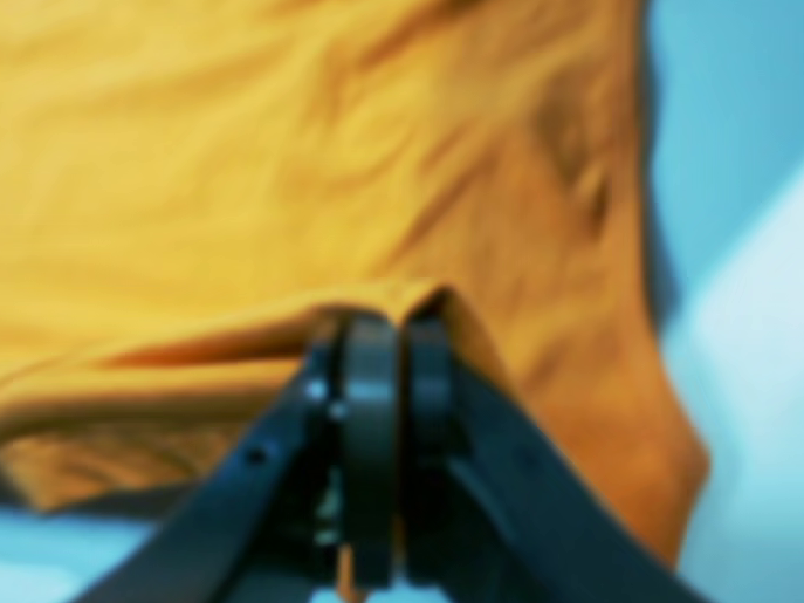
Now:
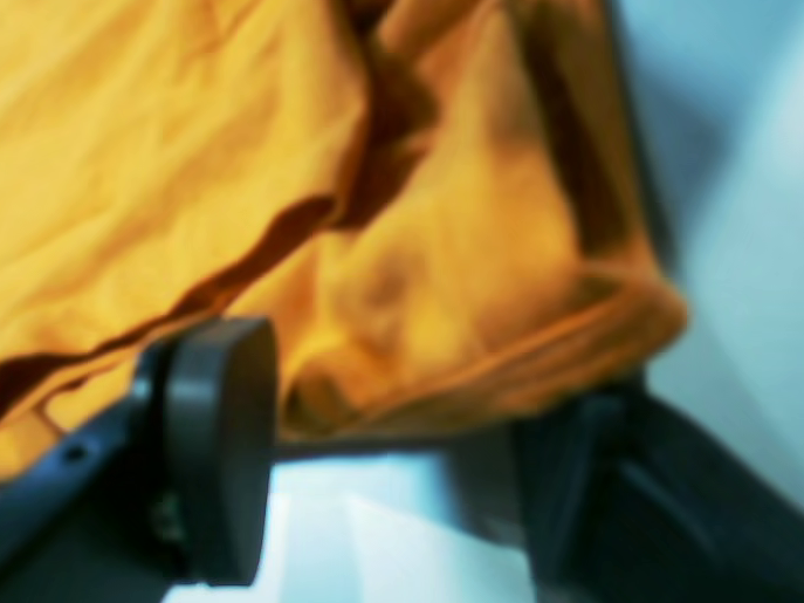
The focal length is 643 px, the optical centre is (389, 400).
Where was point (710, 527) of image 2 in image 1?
on the gripper
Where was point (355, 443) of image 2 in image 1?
hidden
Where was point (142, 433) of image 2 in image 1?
[319, 437]
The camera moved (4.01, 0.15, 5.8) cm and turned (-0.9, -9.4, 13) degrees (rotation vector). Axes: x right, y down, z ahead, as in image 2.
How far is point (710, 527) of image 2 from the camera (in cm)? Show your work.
Match in image 1: it moves with the camera, so can't triangulate
Depth by eye ≈ 6.5 cm
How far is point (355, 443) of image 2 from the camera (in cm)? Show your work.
Match in image 1: hidden, so can't triangulate
Depth by eye ≈ 14.3 cm
